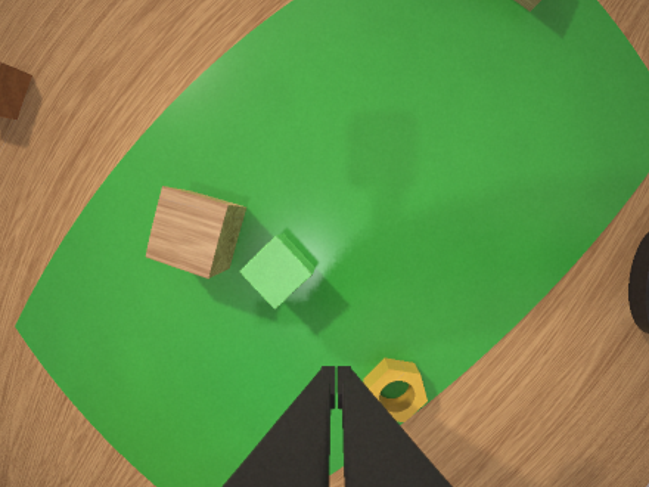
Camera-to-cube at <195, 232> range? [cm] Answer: 16.2
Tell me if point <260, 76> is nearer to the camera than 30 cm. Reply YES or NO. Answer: YES
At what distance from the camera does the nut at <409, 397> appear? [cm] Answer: 19.2
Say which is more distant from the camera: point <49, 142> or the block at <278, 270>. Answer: point <49, 142>
